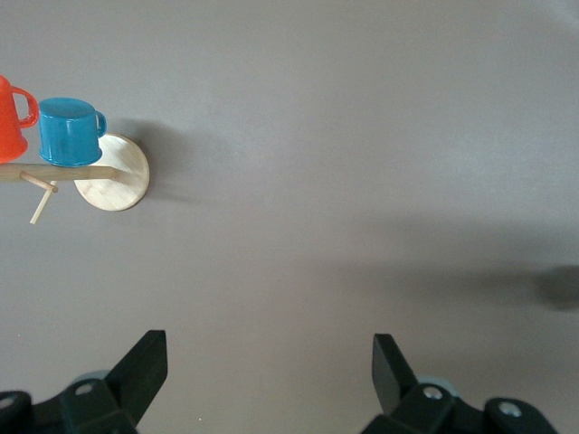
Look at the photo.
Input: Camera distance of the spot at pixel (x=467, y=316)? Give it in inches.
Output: 24.1 in.
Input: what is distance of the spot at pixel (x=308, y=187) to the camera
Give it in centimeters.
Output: Close to 59.7 cm.
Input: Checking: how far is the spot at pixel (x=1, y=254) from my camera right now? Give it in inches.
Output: Roughly 25.0 in.
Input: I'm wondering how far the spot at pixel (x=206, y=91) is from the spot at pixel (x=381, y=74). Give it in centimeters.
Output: approx 28.9 cm
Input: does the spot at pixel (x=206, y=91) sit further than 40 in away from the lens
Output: no
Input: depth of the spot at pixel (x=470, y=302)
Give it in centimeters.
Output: 60.9 cm from the camera.
